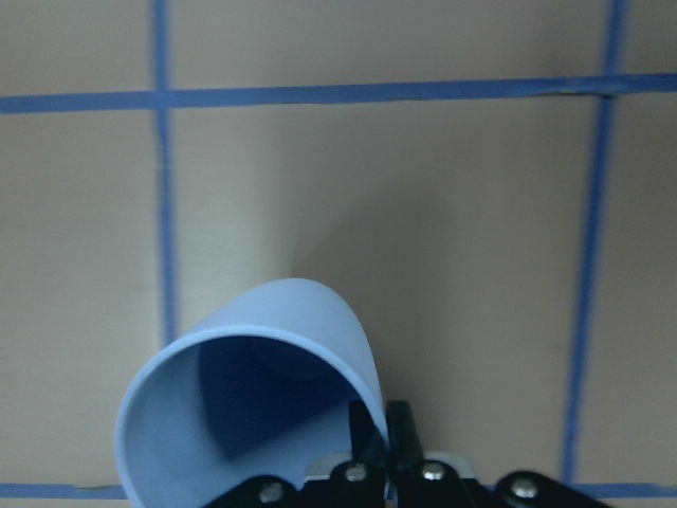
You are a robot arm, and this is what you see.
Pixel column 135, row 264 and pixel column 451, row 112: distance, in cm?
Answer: About 20.2 cm.
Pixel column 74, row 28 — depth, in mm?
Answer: Its depth is about 274 mm.
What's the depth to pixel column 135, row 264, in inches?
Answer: 11.4 in or so.
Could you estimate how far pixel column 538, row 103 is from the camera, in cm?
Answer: Pixel column 538, row 103 sits about 27.4 cm away.
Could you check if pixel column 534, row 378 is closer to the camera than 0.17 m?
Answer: Nope
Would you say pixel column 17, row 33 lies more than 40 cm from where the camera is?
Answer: Nope
